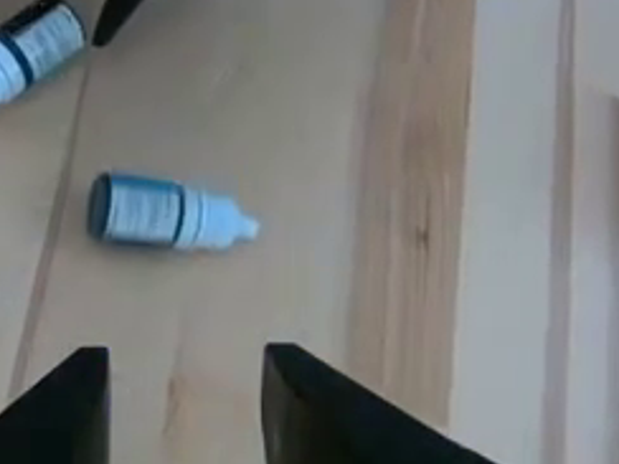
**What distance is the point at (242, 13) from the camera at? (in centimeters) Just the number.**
27.1

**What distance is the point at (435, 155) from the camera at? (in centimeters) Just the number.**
29.1

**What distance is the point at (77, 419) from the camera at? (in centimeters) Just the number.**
7.8

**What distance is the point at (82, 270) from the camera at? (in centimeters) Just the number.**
22.2

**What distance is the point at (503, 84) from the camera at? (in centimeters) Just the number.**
31.5

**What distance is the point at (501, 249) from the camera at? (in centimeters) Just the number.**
29.4

